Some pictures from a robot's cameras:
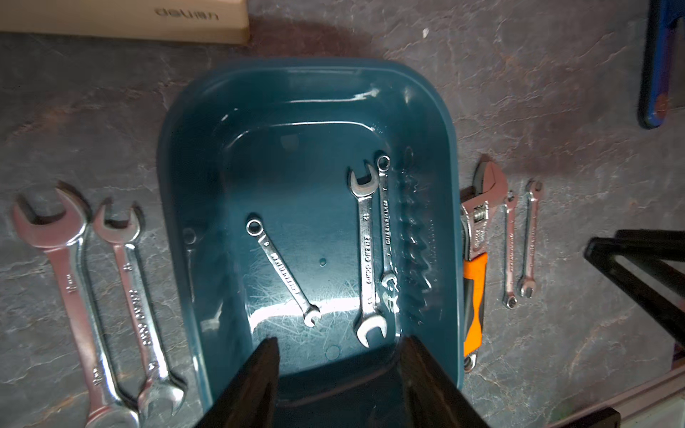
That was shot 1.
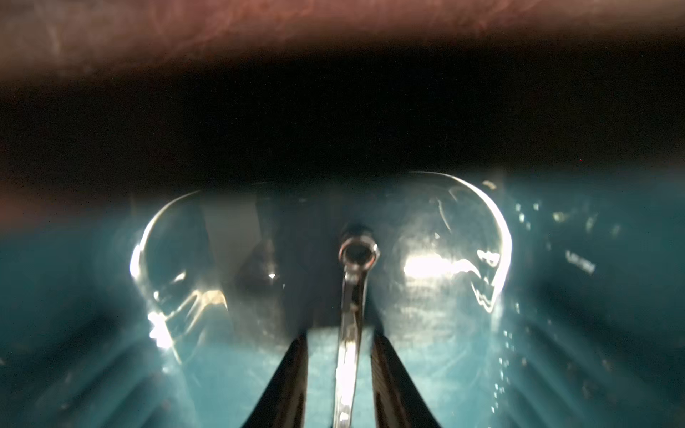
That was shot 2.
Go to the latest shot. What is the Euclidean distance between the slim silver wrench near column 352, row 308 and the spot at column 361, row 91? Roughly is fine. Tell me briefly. Straight line: 67 mm.
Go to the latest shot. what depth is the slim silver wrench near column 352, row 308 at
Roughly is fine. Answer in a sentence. I'd estimate 88 mm.
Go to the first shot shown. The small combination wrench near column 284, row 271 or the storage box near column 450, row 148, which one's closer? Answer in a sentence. The storage box is the nearer one.
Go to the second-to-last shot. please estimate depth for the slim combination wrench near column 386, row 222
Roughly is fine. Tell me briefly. Roughly 211 mm.
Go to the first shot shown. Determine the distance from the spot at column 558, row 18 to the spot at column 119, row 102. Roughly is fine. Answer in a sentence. It's about 402 mm.
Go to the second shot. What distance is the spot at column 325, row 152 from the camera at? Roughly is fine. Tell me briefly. Somewhere near 71 mm.
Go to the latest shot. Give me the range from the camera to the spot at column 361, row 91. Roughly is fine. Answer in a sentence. I'd estimate 66 mm.
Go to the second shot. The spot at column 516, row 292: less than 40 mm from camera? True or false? false
